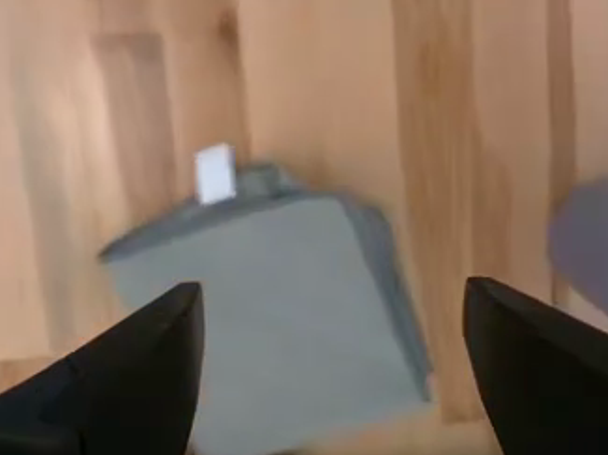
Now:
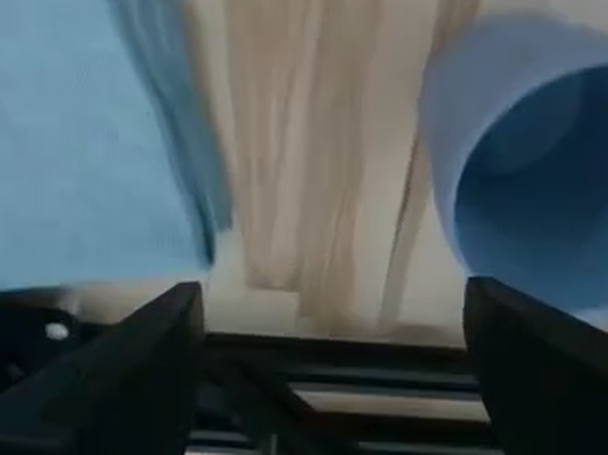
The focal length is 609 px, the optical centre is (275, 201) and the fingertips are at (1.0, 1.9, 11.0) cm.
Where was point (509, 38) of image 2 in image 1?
out of view
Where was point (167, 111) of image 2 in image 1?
[384, 288]
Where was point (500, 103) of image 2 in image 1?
out of view
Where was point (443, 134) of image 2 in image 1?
[590, 277]
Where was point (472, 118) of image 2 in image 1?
out of view
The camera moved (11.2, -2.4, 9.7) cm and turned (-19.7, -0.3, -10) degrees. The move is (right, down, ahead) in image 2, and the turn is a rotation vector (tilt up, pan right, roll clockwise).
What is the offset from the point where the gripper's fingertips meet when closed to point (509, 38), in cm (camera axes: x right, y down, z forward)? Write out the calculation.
In image 1: out of view, so can't triangulate
Depth by eye ≈ 21.8 cm
Right of the camera = (x − centre x) × depth / focal length = (509 − 275) × 21.8 / 609 = 8.4 cm
Down from the camera = (y − centre y) × depth / focal length = (38 − 201) × 21.8 / 609 = -5.8 cm
From the fingertips = (right, down, depth) − fingertips = (8.4, -5.8, 21.8) − (1.0, 1.9, 11.0) = (7.4, -7.7, 10.8) cm
Would closing now pinch that exact spot? no
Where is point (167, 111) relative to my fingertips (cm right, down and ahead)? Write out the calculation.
In image 1: (384, 288)
Lens distortion: small
Without the rotation = (384, 288) rotated by (19.7, 0.3, 10) degrees = (389, 96)
Parallax in x = 389 − 167 = 222 px
Pixels from centre = 389 − 275 = 114 px
Depth = (focal length × move right − pixels from centre × move ahead) / parallax = (609 × 11.2 − 114 × 9.7) / 222 = (6820.8 − 1105.8) / 222 = 5715 / 222 = 25.7 cm
Right of the camera = (x − centre x) × depth / focal length = (167 − 275) × 25.7 / 609 = -4.6 cm
Down from the camera = (y − centre y) × depth / focal length = (111 − 201) × 25.7 / 609 = -3.8 cm
From the fingertips = (right, down, depth) − fingertips = (-4.6, -3.8, 25.7) − (1.0, 1.9, 11.0) = (-5.6, -5.7, 14.7) cm
Would closing now pinch that exact spot? no
